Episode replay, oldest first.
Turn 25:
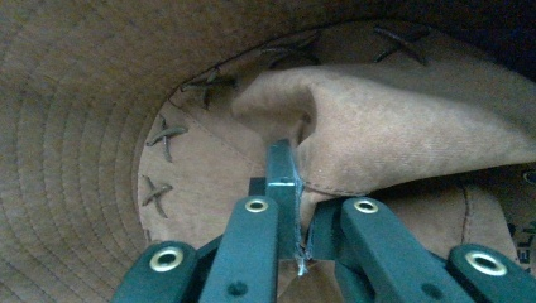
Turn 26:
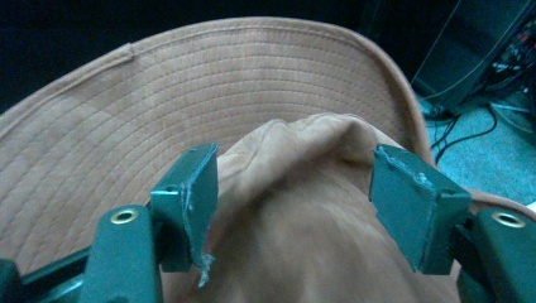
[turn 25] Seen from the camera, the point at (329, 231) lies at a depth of 8.9 centimeters.
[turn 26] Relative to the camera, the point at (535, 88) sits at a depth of 149.6 centimeters.
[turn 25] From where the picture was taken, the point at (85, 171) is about 18.2 centimeters away.
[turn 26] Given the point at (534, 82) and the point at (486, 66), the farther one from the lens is the point at (534, 82).
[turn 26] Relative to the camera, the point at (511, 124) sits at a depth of 149.3 centimeters.
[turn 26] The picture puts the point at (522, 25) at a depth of 109.0 centimeters.
